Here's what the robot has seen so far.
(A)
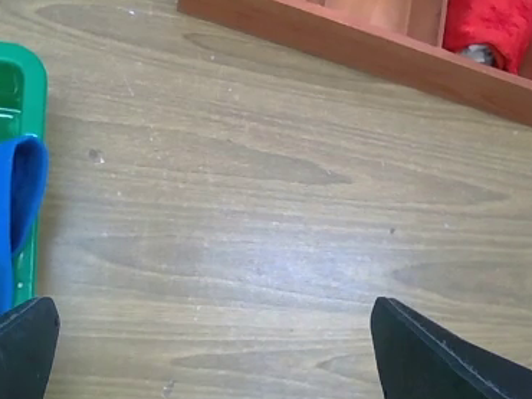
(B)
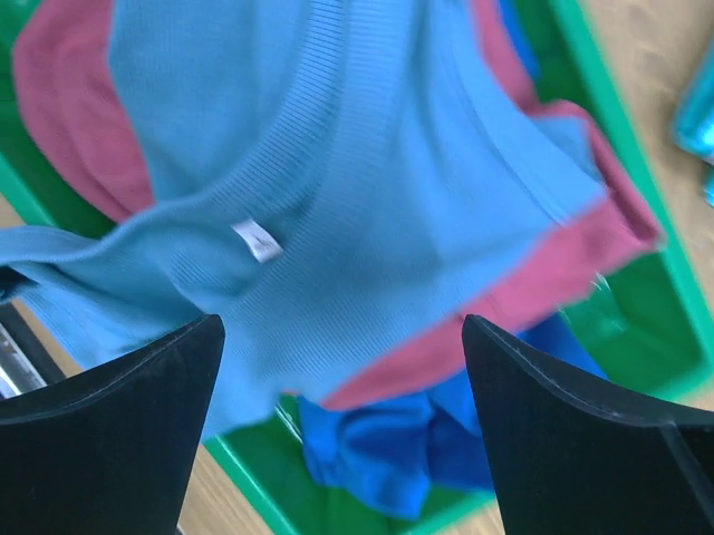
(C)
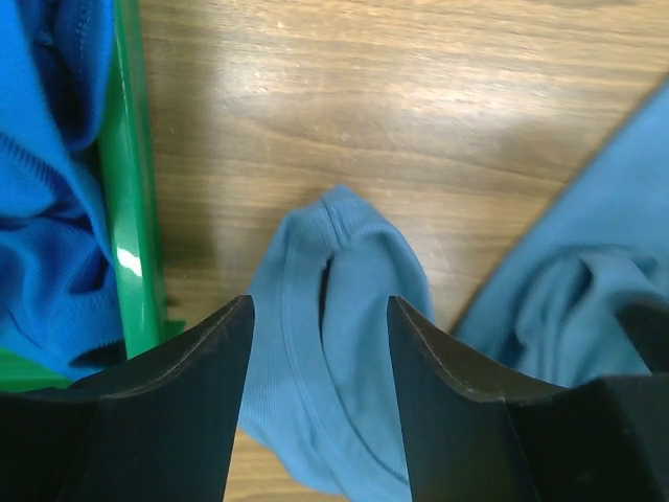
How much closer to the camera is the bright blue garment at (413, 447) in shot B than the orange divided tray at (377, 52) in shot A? 14.4 centimetres
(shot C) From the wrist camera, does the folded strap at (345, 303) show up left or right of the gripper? Right
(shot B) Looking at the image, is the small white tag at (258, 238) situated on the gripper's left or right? Left
